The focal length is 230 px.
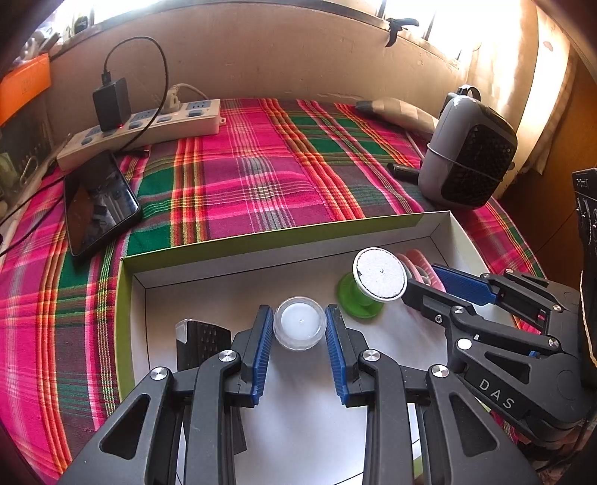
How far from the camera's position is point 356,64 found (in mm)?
338

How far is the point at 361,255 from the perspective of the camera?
0.409 ft

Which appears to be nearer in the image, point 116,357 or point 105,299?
point 116,357

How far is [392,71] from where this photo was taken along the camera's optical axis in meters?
0.356

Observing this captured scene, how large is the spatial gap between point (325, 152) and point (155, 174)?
0.189m

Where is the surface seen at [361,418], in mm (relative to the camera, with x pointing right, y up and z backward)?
(35, -92, -102)

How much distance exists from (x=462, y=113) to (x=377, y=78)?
0.338 meters

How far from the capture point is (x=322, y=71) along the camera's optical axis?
34.3cm

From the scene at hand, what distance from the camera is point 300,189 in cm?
19.8

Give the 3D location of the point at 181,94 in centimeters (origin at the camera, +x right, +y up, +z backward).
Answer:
(-17.8, 24.4, -25.5)

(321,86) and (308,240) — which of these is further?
(321,86)

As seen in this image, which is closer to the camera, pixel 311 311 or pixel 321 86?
pixel 311 311

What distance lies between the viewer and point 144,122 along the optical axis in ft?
0.674

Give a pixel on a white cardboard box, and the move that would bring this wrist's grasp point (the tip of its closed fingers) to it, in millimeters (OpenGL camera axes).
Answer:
(261, 240), offset (-20, 42, 7)

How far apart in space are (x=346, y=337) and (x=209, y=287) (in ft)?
0.282

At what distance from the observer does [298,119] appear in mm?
298

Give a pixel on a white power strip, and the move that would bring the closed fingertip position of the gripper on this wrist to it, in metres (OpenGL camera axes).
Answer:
(149, 126), offset (-0.176, 0.184, -0.067)

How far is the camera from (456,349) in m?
0.077

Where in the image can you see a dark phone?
(97,203)

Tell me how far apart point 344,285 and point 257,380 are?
0.087 metres
